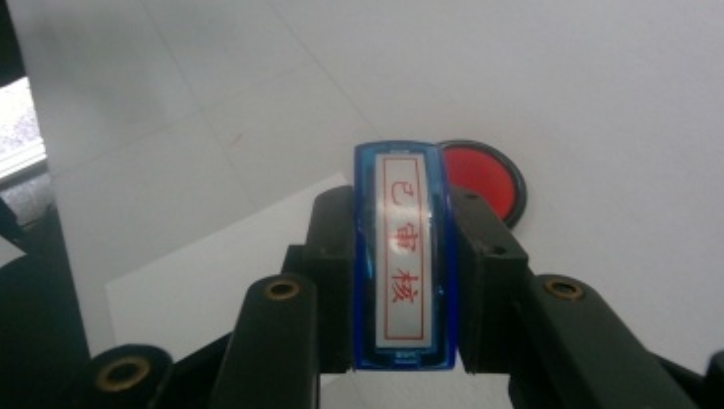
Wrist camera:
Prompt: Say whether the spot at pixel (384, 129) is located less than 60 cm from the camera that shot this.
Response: Yes

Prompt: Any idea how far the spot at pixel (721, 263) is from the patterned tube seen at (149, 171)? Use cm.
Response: This image doesn't seem to have a patterned tube in it.

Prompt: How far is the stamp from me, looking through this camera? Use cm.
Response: It's 8.7 cm away.

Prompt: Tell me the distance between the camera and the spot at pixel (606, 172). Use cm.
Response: About 25.6 cm.

